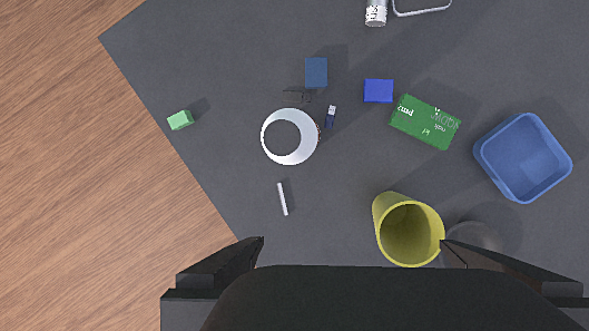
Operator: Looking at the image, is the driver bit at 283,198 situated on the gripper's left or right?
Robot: The driver bit at 283,198? left.
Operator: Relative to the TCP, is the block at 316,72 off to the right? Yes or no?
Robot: No.
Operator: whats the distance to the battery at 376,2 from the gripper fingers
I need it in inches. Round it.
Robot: 13 in in a straight line.
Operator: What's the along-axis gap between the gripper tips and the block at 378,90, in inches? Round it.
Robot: About 10 in along the axis.
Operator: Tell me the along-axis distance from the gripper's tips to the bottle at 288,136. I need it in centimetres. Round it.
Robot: The bottle at 288,136 is 11 cm ahead.
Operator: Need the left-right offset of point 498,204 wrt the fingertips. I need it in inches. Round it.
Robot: For point 498,204: 9 in right.
